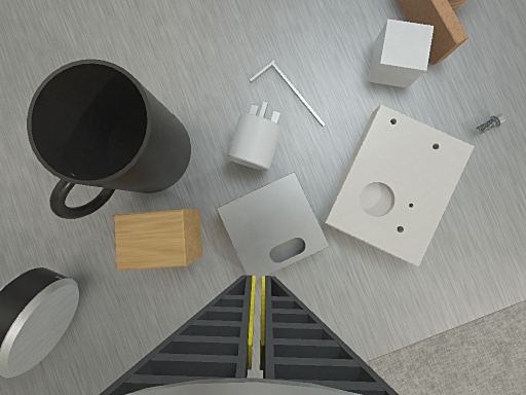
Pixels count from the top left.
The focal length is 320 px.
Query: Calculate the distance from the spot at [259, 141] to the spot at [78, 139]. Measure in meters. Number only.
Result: 0.16
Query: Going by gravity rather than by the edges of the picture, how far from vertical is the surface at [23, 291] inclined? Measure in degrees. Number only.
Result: 38
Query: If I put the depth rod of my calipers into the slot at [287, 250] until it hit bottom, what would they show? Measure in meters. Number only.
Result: 0.02
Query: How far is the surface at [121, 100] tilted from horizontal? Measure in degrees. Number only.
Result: 90
